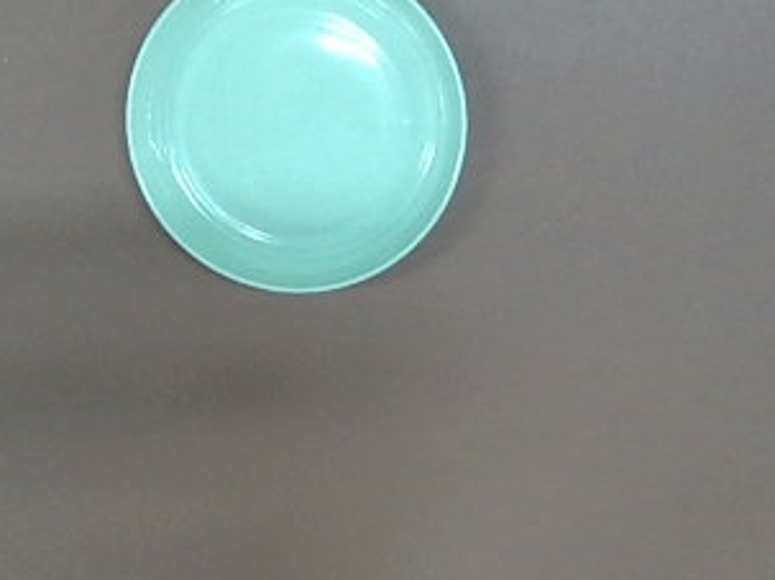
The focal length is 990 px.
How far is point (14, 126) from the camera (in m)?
0.604
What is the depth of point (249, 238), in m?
0.607
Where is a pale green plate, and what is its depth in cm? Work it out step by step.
Position in the image: (292, 103)
Edges: (175, 0), (416, 240)
Size in pixels = √((416 - 175)² + (240 - 0)²) = 340 px
Actual size ≈ 19.7 cm
Distance from the camera = focal length · actual size / size in pixels = 990 · 19.7 / 340 = 57.4 cm
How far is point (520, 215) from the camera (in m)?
0.608
